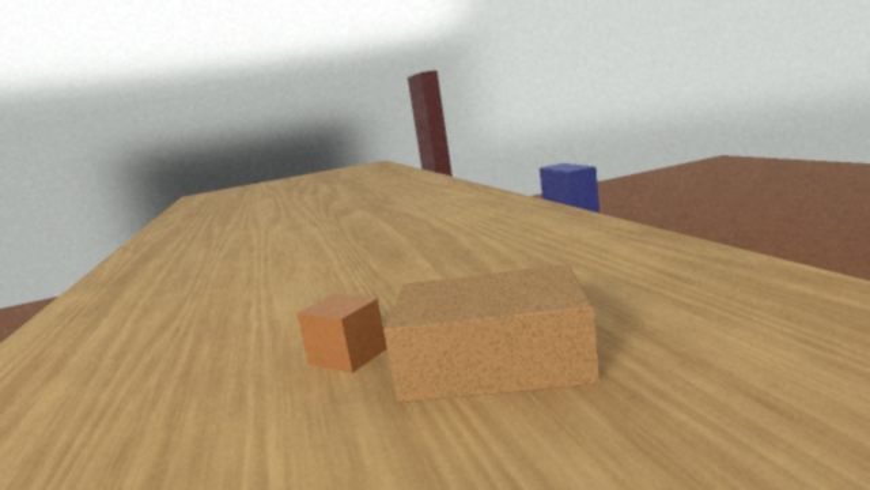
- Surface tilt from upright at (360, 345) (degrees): 0
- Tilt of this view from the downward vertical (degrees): 76
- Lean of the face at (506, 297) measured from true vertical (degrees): 90
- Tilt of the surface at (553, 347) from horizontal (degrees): 90
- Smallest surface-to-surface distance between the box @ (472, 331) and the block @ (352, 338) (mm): 18
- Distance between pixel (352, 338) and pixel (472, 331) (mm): 93
